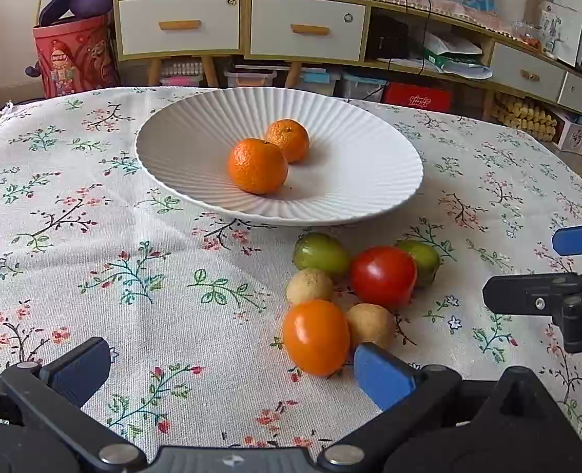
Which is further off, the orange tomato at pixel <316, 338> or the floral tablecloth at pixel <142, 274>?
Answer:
the floral tablecloth
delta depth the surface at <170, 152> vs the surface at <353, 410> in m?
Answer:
0.101 m
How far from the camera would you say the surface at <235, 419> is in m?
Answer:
0.152 m
